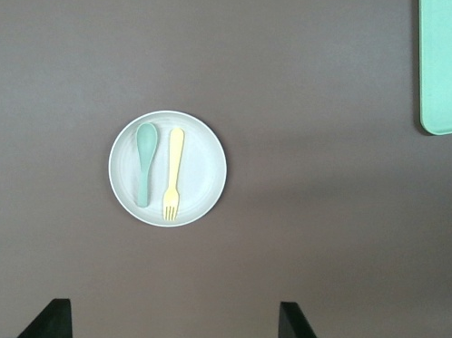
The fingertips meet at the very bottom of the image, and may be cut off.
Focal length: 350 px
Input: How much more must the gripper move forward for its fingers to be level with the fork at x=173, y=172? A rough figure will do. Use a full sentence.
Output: Ignoring sideways offset, the fork at x=173, y=172 is ahead of the fingertips along the tool axis by 17 inches.
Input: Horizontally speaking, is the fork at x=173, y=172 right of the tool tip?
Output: no
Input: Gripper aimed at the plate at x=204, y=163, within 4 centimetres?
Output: no
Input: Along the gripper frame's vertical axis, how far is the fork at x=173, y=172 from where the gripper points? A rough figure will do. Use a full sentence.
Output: The TCP, moving up or down in the gripper's own frame to center on the fork at x=173, y=172, needs to go 2 inches up.
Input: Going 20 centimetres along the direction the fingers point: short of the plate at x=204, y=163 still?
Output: yes
